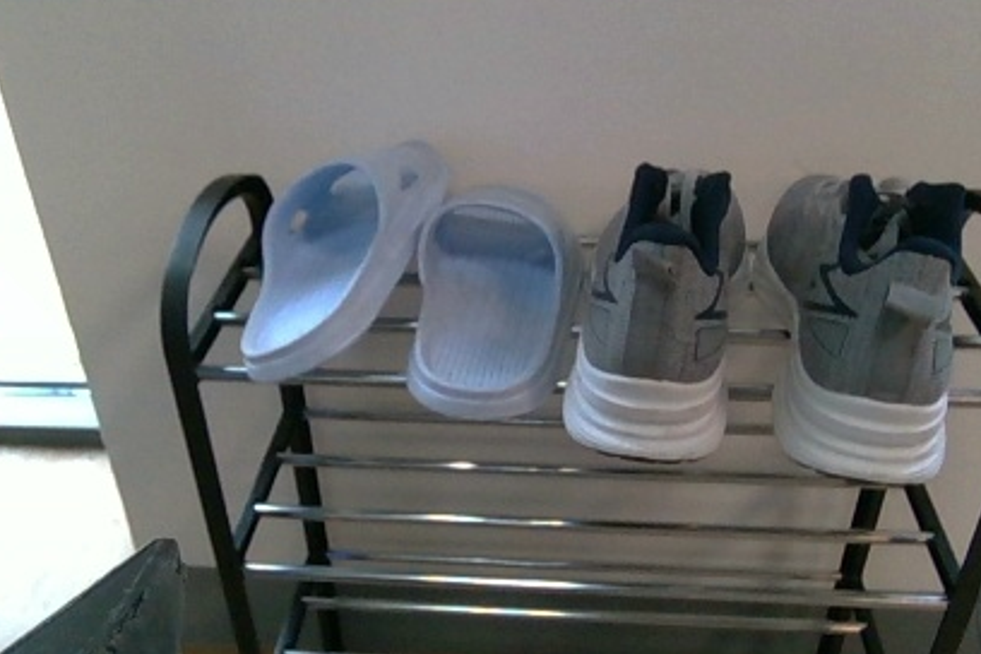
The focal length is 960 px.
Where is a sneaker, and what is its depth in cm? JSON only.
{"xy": [645, 383], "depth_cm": 46.9}
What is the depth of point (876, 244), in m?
0.460
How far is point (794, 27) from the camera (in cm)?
56.4
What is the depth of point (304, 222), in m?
0.549
